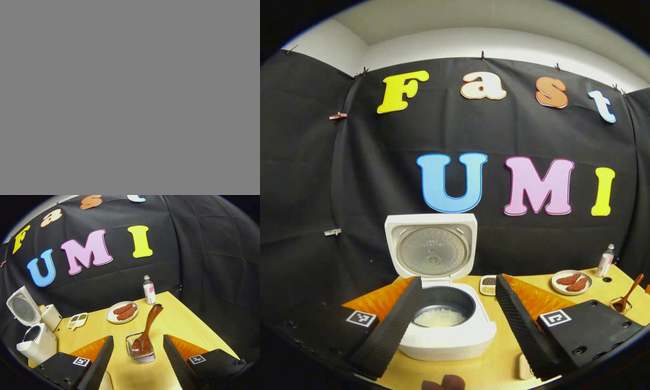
The surface at column 92, row 339 is at a depth of 16.6 inches.
The camera depth at the surface at column 162, row 325 is 15.9 inches.
In camera coordinates, the surface at column 81, row 233 has a depth of 21.9 inches.
From the viewpoint of this photo, the surface at column 159, row 272 is 31.5 inches away.
The estimated distance from the surface at column 122, row 330 to the surface at column 162, row 325 is 7.5 inches.
Checking the surface at column 122, row 330 against the surface at column 53, row 310, the farther from the camera turns out to be the surface at column 53, row 310.
